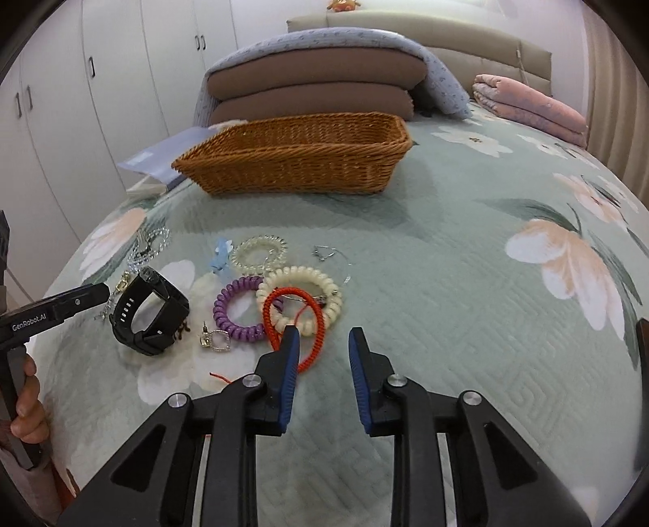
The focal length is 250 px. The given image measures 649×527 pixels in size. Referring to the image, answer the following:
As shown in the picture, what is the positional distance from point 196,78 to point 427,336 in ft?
6.003

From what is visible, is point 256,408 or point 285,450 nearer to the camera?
point 256,408

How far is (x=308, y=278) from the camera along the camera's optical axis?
0.171m

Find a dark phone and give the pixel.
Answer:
(643, 345)

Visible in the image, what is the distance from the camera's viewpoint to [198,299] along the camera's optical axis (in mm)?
180

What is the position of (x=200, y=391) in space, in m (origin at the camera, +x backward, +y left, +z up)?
(-0.127, 0.076, -0.075)

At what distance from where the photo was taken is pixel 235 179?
271 mm

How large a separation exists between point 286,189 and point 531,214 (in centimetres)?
30.2

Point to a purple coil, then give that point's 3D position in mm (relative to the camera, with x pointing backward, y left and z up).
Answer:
(239, 308), at (-172, 60, -28)

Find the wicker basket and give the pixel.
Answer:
(296, 158)

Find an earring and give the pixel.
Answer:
(217, 339)

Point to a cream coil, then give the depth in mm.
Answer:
[327, 315], 151 mm

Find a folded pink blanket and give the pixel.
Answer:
(527, 106)

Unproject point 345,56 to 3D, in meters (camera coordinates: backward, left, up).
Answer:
(-0.467, -0.058, 0.554)

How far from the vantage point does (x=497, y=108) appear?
30.22 inches

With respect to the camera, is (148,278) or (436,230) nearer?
(148,278)

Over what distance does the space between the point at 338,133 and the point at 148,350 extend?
0.370 m

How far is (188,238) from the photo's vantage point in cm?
24.3

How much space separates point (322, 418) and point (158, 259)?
0.733 ft

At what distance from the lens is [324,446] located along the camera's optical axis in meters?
0.103

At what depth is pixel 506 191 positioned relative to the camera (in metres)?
0.257

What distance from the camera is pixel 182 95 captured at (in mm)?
1054
